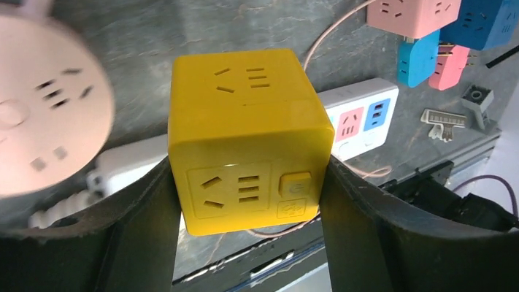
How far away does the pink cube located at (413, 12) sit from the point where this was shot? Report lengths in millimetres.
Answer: 259 mm
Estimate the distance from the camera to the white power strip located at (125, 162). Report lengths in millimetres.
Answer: 212 mm
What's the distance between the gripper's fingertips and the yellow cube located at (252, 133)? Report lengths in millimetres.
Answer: 47 mm
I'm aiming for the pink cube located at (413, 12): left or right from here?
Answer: Right
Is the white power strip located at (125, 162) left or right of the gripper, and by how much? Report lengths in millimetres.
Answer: Left 86 mm
